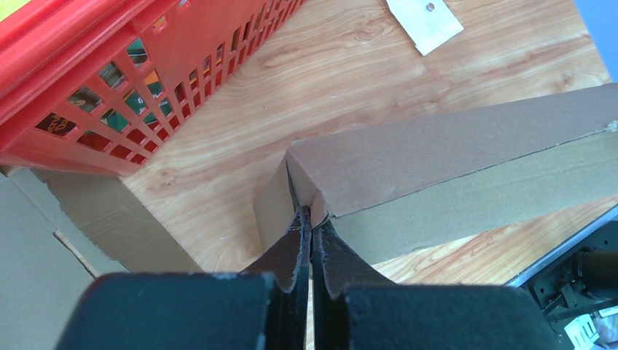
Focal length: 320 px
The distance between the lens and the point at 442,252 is 38 centimeters.
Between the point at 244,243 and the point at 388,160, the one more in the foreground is the point at 388,160.
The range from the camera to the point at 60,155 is 15 centimeters.
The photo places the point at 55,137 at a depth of 13 centimeters.
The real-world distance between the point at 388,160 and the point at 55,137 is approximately 15 centimeters.
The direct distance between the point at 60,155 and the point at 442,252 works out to 37 centimeters.
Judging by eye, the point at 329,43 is 38 centimeters from the camera.
